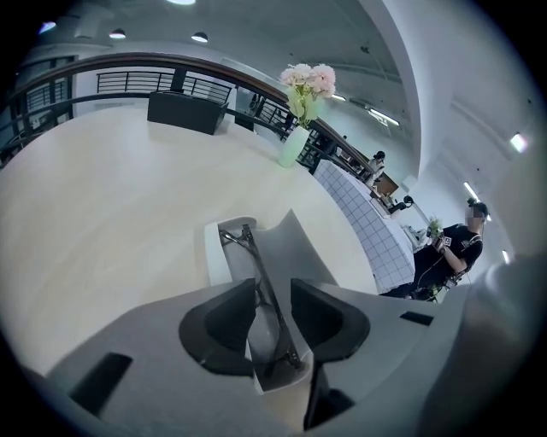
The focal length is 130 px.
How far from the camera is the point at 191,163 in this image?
19.5 centimetres

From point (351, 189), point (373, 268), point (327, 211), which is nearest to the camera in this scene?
point (327, 211)

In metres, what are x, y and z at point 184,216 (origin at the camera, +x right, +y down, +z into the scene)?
(-0.105, 0.001, 0.135)

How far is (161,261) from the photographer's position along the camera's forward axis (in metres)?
0.095

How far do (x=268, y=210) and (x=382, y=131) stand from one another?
5.882 metres

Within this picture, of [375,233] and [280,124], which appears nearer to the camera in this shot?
[375,233]

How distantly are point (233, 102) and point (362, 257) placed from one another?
5.411m

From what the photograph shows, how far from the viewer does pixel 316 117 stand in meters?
0.284

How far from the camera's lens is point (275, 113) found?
4.098 m

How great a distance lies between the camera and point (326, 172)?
3.229ft

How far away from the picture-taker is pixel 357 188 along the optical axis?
0.840 metres

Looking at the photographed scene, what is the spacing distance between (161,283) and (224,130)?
45.0 cm

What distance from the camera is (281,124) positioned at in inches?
161.40

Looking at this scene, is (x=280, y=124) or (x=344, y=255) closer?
(x=344, y=255)

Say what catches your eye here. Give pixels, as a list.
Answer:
- glasses case (214, 256)

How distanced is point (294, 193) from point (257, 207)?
125 mm

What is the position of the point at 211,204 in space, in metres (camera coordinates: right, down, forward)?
(-0.084, -0.016, 0.165)

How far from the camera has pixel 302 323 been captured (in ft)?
0.247
